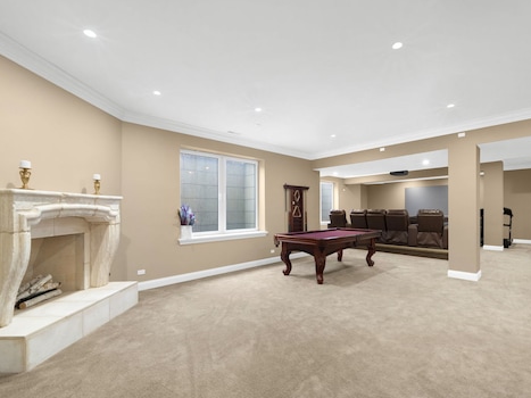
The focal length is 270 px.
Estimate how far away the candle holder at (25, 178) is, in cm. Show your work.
Edges: (25, 167), (25, 189)
Real span ≈ 18.8 cm
Apparent span = 189 − 167 = 22 px
Distance from the camera = focal length × real span ÷ apparent span = 270 × 18.8 ÷ 22 = 230.7 cm
